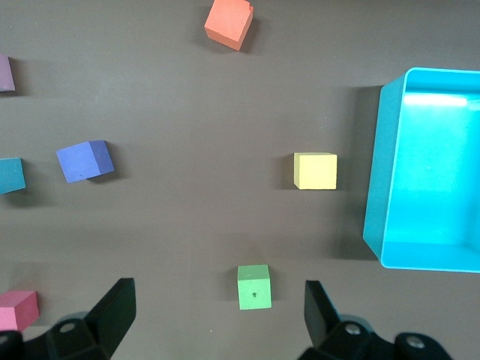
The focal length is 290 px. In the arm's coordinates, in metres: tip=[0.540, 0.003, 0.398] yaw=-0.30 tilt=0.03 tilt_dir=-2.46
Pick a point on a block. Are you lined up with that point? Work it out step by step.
Block: pixel (230, 16)
Going straight down, the gripper lands at: (237, 182)
Error right in the picture ≈ -0.005 m
Error up in the picture ≈ 0.280 m
Picture right, in the arm's axes = (cos(yaw), sin(yaw)) = (cos(-0.30), sin(-0.30)) = (0.955, -0.296)
Picture up, in the arm's axes = (-sin(yaw), cos(yaw)) = (0.296, 0.955)
Move = error right * picture right + error up * picture up = -0.005 * (0.955, -0.296) + 0.280 * (0.296, 0.955) = (0.078, 0.269) m
New position = tip + move = (0.540, 0.003) + (0.078, 0.269) = (0.618, 0.272) m
Distance to move = sqrt(0.078^2 + 0.269^2) = 0.280 m
Lined up (within 0.02 m)? 0.280 >= 0.02, so no
